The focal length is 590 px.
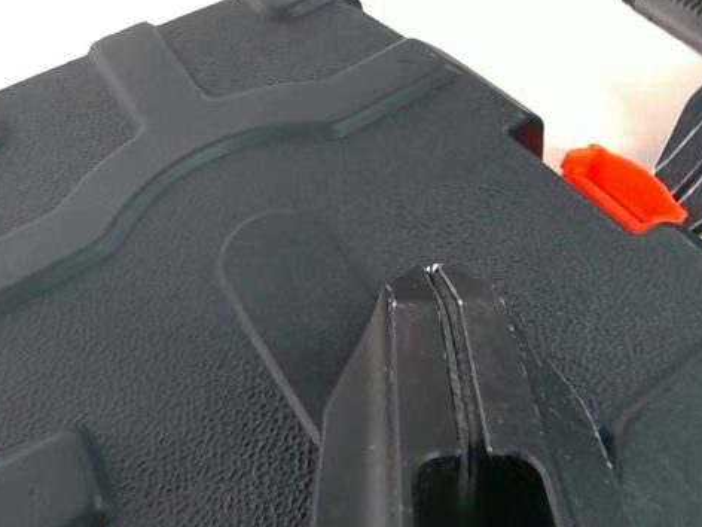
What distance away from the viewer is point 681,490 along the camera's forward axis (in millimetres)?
82

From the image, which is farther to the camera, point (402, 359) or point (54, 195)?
point (54, 195)

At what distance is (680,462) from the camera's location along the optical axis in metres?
0.084

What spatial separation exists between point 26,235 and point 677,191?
0.146 meters

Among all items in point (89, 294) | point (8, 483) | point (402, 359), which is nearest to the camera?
point (402, 359)

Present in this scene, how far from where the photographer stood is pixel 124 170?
131 millimetres

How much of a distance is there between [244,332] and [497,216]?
0.053 m

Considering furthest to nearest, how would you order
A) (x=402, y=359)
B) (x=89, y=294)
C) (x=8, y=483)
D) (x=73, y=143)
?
(x=73, y=143) → (x=89, y=294) → (x=8, y=483) → (x=402, y=359)

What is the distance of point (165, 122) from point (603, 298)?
104 millimetres

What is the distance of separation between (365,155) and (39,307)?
0.233 feet

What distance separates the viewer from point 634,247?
107 mm

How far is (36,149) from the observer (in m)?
0.145

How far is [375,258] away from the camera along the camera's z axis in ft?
0.361

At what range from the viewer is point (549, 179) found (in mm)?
119

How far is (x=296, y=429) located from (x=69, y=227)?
0.066 meters

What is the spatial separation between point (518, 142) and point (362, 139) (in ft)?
0.116

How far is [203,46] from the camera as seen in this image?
0.160 m

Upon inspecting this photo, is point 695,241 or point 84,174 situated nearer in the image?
point 695,241

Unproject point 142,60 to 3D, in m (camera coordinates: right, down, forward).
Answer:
(-0.056, -0.054, 0.159)

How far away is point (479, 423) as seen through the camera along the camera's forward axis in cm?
6.0

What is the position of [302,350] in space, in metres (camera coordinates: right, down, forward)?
(-0.008, 0.015, 0.100)

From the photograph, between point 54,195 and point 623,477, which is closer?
point 623,477

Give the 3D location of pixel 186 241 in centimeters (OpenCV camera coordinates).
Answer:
(-3.2, -0.4, 11.7)
